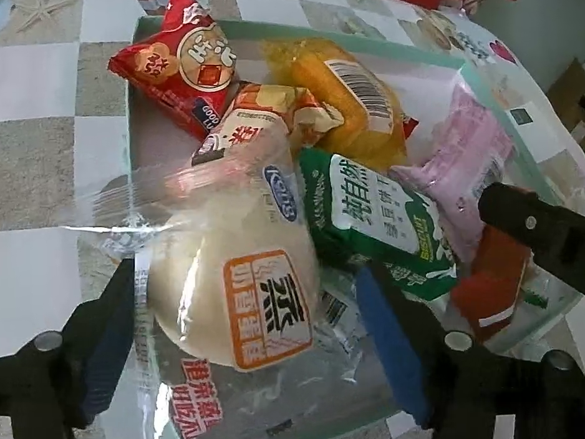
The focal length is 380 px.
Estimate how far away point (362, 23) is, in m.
0.34
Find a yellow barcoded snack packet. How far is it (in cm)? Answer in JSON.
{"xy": [370, 136], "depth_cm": 18.3}
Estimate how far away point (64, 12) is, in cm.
23.6
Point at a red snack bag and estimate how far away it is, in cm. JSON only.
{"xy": [183, 65], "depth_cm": 17.7}
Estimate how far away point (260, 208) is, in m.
0.11
